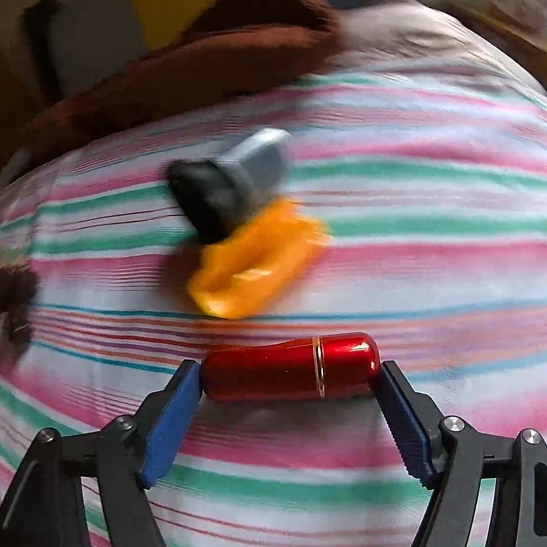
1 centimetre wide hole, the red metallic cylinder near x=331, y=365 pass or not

Nope.

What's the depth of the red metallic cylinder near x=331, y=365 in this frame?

10.4 centimetres.

